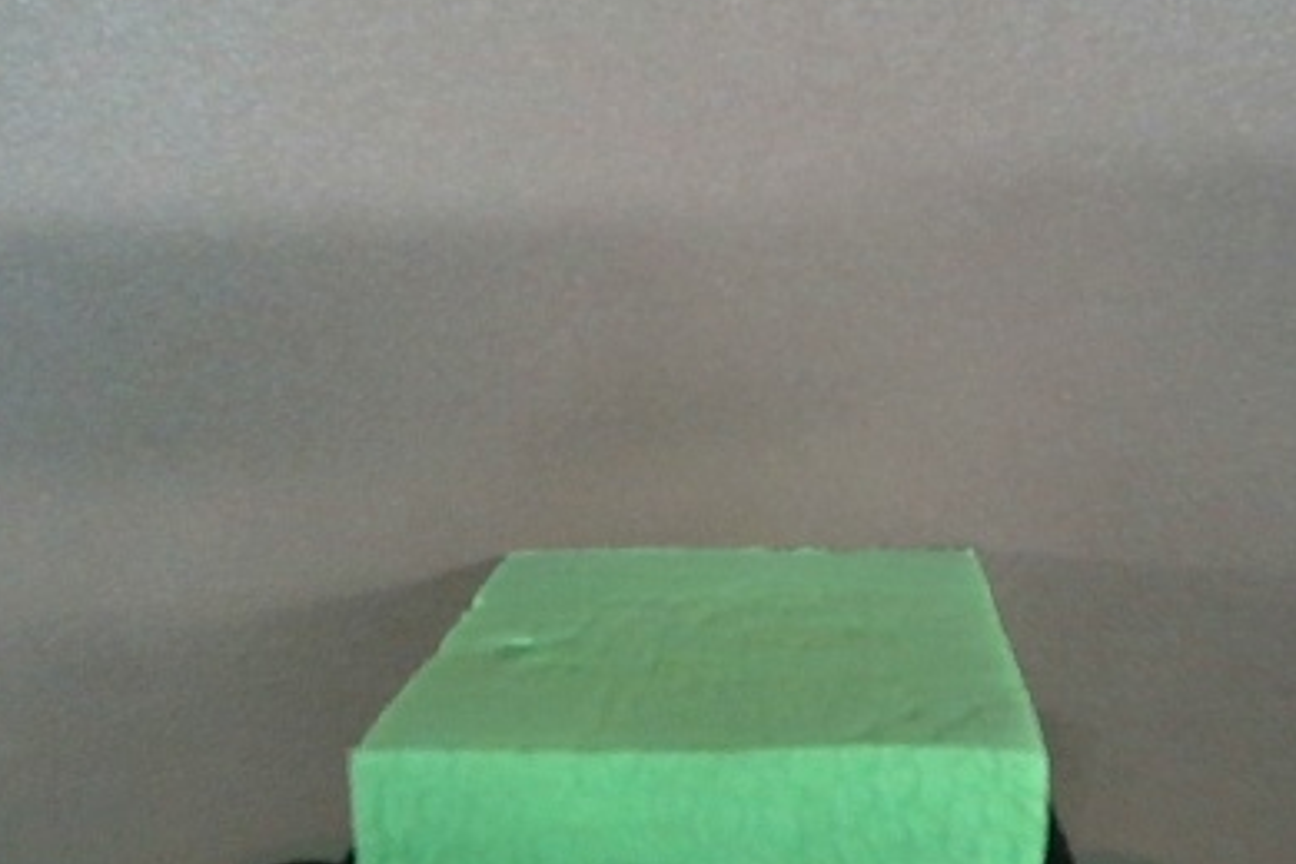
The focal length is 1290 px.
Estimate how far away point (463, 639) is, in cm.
13.5
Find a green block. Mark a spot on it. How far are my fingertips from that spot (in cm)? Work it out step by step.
Where the fingertips would meet: pixel (733, 820), depth ≈ 16.4 cm
Green block: pixel (702, 772), depth ≈ 11.0 cm
Ahead = object depth − fingertip depth = 11.0 − 16.4 = -5.4 cm
Right of the fingertips ≈ 0.1 cm
Down from the fingertips ≈ -2.4 cm
Distance = √(ahead² + right² + down²) = √((-5.4)² + 0.1² + (-2.4)²) = 5.9 cm
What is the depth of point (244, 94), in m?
0.153
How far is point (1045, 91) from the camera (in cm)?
15.4
